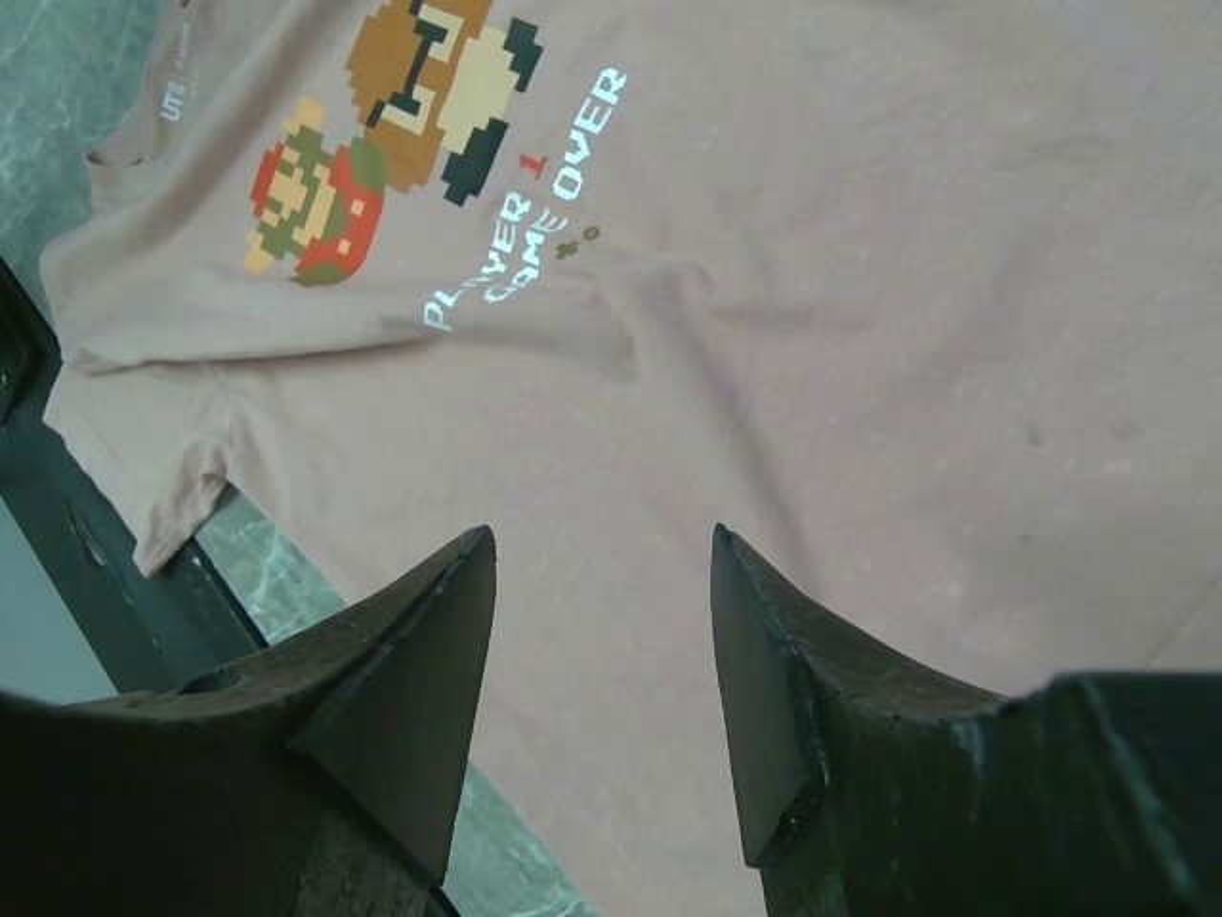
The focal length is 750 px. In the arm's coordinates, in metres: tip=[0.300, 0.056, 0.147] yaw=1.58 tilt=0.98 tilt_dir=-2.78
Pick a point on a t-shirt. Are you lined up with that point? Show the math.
T-shirt: at (846, 281)
Going straight down, the gripper lands at: (790, 512)
Gap right in the picture ~ 0.021 m
Gap up in the picture ~ 0.081 m
Picture right, in the arm's axes = (cos(yaw), sin(yaw)) = (cos(1.58), sin(1.58)) = (-0.009, 1.000)
Picture up, in the arm's axes = (-sin(yaw), cos(yaw)) = (-1.000, -0.009)
Move = gap right * picture right + gap up * picture up = 0.021 * (-0.009, 1.000) + 0.081 * (-1.000, -0.009) = (-0.081, 0.020) m
Target = tip + move = (0.300, 0.056) + (-0.081, 0.020) = (0.219, 0.076) m
Distance to move = sqrt((-0.081)**2 + 0.020**2) = 0.083 m
Lined up (within 0.02 m)? 0.083 >= 0.02, so no
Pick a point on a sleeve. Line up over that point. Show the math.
Sleeve: at (146, 430)
Going straight down, the gripper lands at: (790, 512)
Gap right in the picture ~ -0.393 m
Gap up in the picture ~ 0.039 m
Picture right, in the arm's axes = (cos(yaw), sin(yaw)) = (cos(1.58), sin(1.58)) = (-0.009, 1.000)
Picture up, in the arm's axes = (-sin(yaw), cos(yaw)) = (-1.000, -0.009)
Move = gap right * picture right + gap up * picture up = -0.393 * (-0.009, 1.000) + 0.039 * (-1.000, -0.009) = (-0.035, -0.393) m
Target = tip + move = (0.300, 0.056) + (-0.035, -0.393) = (0.265, -0.337) m
Distance to move = sqrt((-0.035)**2 + (-0.393)**2) = 0.395 m
Lined up before moving (within 0.02 m)? 0.395 >= 0.02, so no
